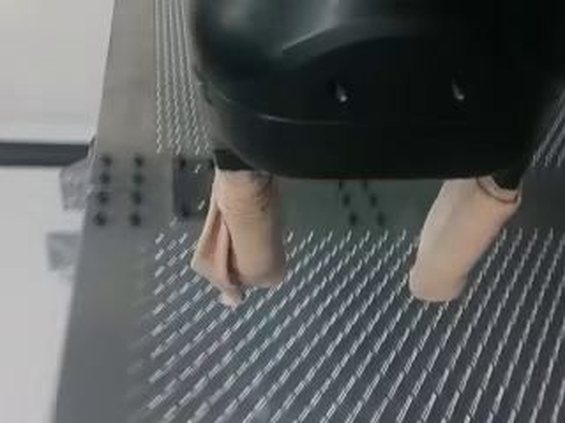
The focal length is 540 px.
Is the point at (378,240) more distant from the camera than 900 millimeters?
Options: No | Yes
No
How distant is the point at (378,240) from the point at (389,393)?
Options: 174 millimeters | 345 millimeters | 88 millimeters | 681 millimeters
174 millimeters
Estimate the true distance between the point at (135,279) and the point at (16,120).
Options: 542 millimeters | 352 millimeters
352 millimeters
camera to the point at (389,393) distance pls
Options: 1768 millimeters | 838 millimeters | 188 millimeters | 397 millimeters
397 millimeters
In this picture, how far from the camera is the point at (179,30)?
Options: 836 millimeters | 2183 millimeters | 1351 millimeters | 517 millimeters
836 millimeters
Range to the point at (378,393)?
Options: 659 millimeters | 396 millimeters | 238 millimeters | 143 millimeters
396 millimeters
